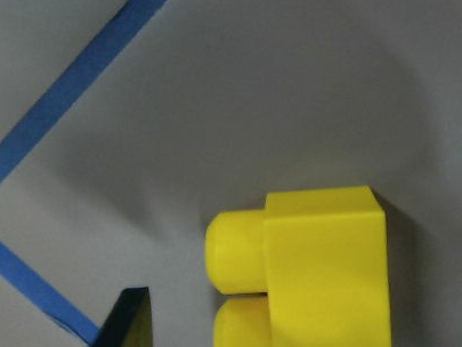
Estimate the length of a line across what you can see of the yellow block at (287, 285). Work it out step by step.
Real size ~ 5.3 cm
Endpoints: (218, 289), (387, 281)
Size in pixels = sqrt((387 - 218)**2 + (289 - 281)**2) = 169 px
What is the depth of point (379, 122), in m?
0.17
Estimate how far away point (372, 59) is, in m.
0.17
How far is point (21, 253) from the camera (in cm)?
17.9
